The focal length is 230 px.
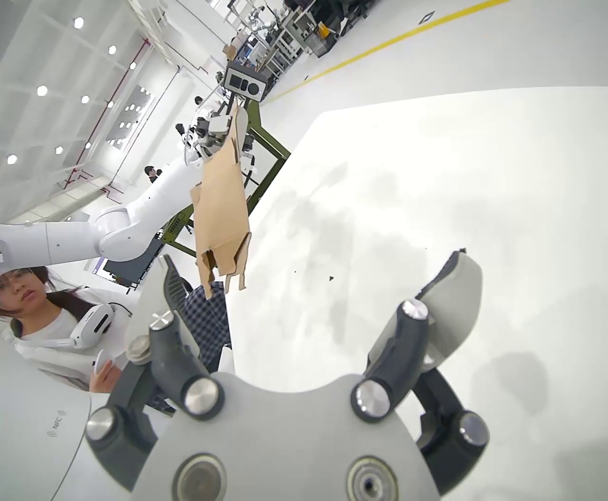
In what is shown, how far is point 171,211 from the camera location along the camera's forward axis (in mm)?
481

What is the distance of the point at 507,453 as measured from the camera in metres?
0.130

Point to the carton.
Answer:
[221, 203]

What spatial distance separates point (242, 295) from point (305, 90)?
2.800 metres

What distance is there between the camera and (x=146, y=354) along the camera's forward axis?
0.071 meters

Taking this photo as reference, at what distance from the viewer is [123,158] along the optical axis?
482.5cm

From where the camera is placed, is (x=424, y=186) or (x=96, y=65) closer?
(x=424, y=186)

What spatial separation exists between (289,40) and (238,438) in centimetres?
444.4

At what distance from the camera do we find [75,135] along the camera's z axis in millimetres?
4609

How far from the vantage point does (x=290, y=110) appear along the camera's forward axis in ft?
8.651

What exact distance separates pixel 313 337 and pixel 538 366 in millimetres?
238

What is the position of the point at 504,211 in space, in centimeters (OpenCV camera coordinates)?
(19.0, -2.6, 20.3)

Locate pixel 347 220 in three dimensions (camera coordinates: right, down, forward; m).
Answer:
(0.073, -0.032, 0.373)

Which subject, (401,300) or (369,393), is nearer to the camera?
(369,393)

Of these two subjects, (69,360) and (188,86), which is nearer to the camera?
(69,360)

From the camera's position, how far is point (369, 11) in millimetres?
2258

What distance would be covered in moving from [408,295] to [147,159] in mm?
6054

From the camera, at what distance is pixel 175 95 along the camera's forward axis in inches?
182.58
